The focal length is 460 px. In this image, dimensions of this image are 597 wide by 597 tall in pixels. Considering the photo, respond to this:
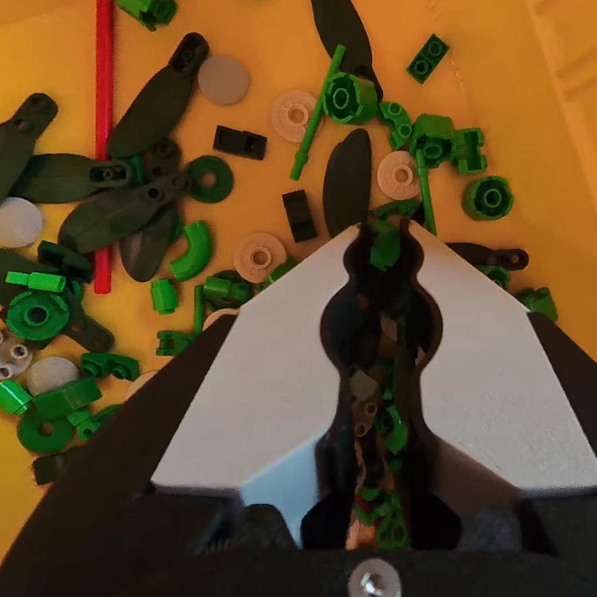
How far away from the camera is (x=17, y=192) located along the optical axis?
0.164 meters

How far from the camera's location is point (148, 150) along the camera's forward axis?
157 mm

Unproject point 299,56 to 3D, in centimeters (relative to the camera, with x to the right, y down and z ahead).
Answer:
(0.2, -8.3, 15.5)

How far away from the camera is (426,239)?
11.6 cm

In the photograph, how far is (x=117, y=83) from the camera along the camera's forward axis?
0.521 feet

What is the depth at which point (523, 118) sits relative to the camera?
5.00 inches

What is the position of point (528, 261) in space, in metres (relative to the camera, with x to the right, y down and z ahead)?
(0.085, -0.014, 0.154)

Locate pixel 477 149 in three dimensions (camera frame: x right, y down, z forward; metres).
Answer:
(0.064, -0.053, 0.150)

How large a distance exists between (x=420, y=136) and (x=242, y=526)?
124 millimetres

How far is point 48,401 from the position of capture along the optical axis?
16.4 cm

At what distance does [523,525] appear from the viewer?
0.193 ft

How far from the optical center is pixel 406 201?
0.153 metres

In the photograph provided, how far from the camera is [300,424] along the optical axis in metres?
0.075
